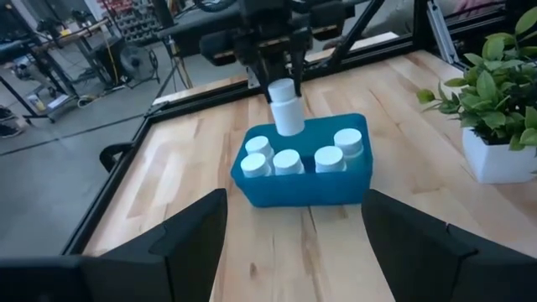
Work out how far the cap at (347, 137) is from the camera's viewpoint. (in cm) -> Around 35.5 cm.
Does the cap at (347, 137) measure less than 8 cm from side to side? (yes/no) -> Yes
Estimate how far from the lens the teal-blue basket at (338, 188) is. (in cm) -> Maybe 34.0 cm.
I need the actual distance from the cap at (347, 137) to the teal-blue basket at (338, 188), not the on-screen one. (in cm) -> It's about 6.8 cm.
